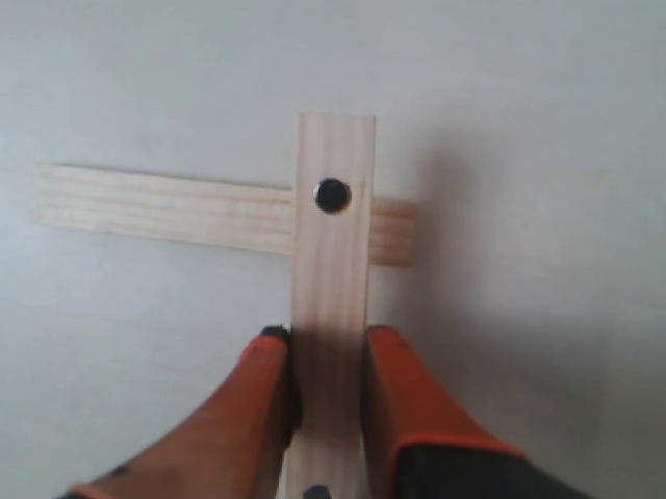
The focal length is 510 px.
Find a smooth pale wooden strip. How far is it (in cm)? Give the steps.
Position in the image: (336, 145)
Edge pixels: (291, 306), (365, 309)
Apparent size = sqrt((365 - 291)**2 + (309 - 306)**2) = 74 px
Actual size ~ 1.5 cm
Distance from the camera = focal length * actual size / apparent size = 510 * 1.5 / 74 = 10.3 cm
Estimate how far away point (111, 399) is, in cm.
14.9
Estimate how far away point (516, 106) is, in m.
0.135
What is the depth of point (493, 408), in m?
0.138
